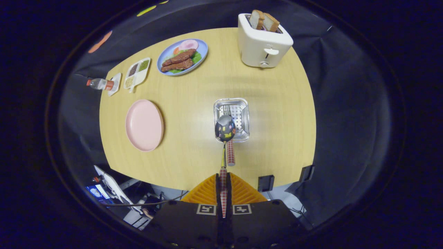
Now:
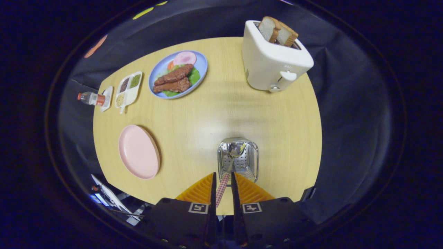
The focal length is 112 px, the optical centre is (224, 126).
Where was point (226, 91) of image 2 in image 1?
[223, 68]
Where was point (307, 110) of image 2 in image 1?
[298, 86]
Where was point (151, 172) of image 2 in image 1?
[153, 144]
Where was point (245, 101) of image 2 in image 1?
[240, 75]
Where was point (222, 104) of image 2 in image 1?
[220, 79]
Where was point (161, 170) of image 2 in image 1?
[164, 142]
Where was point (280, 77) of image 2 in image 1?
[266, 54]
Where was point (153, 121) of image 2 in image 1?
[159, 96]
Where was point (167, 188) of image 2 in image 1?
[168, 160]
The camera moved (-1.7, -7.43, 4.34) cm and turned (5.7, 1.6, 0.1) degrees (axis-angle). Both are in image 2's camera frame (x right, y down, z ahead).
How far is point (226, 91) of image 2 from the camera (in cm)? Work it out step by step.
Match in image 1: (223, 68)
Lens distortion: too large to triangulate
Estimated depth ~ 30.4 cm
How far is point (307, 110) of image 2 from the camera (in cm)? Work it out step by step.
Match in image 1: (298, 86)
Lens distortion: too large to triangulate
Estimated depth ~ 29.4 cm
